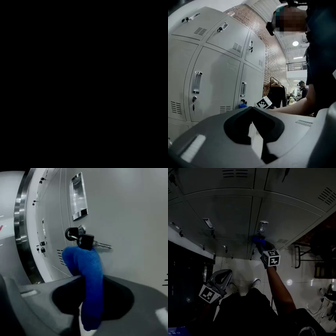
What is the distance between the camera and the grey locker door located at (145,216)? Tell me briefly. Estimated at 3.9 cm.
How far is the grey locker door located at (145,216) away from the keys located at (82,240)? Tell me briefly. The distance is about 9.6 cm.
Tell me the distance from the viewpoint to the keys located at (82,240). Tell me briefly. About 10.1 cm from the camera.
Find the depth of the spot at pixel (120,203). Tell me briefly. The spot at pixel (120,203) sits about 5.2 cm away.
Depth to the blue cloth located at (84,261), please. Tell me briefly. The blue cloth located at (84,261) sits about 9.8 cm away.
